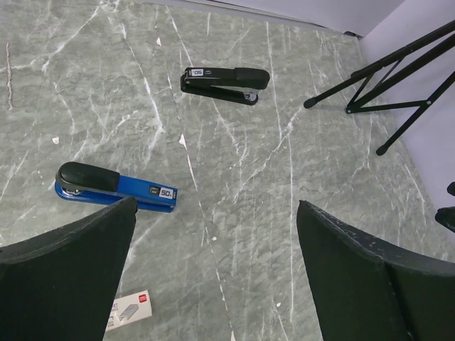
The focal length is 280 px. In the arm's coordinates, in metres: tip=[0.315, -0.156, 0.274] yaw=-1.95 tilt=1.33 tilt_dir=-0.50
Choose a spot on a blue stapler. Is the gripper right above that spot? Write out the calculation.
Blue stapler: pixel (82, 182)
Going straight down, the gripper lands at: (138, 259)
Offset right in the image ≈ -0.081 m
Offset up in the image ≈ 0.070 m
Image right, in the arm's axes = (cos(yaw), sin(yaw)) = (cos(-1.95), sin(-1.95)) = (-0.370, -0.929)
Image up, in the arm's axes = (-sin(yaw), cos(yaw)) = (0.929, -0.370)
Move = offset right × image right + offset up × image up = -0.081 × (-0.370, -0.929) + 0.070 × (0.929, -0.370) = (0.095, 0.049) m
Target = tip + move = (0.315, -0.156) + (0.095, 0.049) = (0.410, -0.107) m
Length of the move = √(0.095² + 0.049²) = 0.107 m
Lined up (within 0.02 m)? 0.107 ≥ 0.02, so no
